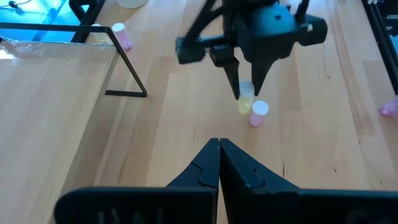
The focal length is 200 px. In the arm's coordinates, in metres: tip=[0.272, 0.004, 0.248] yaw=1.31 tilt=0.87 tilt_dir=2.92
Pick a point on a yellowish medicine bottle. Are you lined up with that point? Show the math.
Yellowish medicine bottle: pixel (245, 101)
Spot straight below the gripper: (213, 202)
Offset right in the picture: about 0.052 m
Offset up in the picture: about 0.137 m
Picture right, in the arm's axes = (cos(yaw), sin(yaw)) = (cos(1.31), sin(1.31)) = (0.258, 0.966)
Picture up, in the arm's axes = (-sin(yaw), cos(yaw)) = (-0.966, 0.258)
Move = offset right * picture right + offset up * picture up = 0.052 * (0.258, 0.966) + 0.137 * (-0.966, 0.258) = (-0.119, 0.086) m
Target = tip + move = (0.272, 0.004) + (-0.119, 0.086) = (0.153, 0.090) m
Distance to move = sqrt((-0.119)^2 + 0.086^2) = 0.147 m
Lined up (within 0.02 m)? 0.147 >= 0.02, so no
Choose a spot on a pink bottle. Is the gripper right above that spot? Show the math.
Pink bottle: pixel (257, 112)
Spot straight below the gripper: (213, 202)
Offset right in the picture: about 0.075 m
Offset up in the picture: about 0.130 m
Picture right, in the arm's axes = (cos(yaw), sin(yaw)) = (cos(1.31), sin(1.31)) = (0.258, 0.966)
Picture up, in the arm's axes = (-sin(yaw), cos(yaw)) = (-0.966, 0.258)
Move = offset right * picture right + offset up * picture up = 0.075 * (0.258, 0.966) + 0.130 * (-0.966, 0.258) = (-0.106, 0.106) m
Target = tip + move = (0.272, 0.004) + (-0.106, 0.106) = (0.166, 0.110) m
Distance to move = sqrt((-0.106)^2 + 0.106^2) = 0.150 m
Lined up (within 0.02 m)? 0.150 >= 0.02, so no
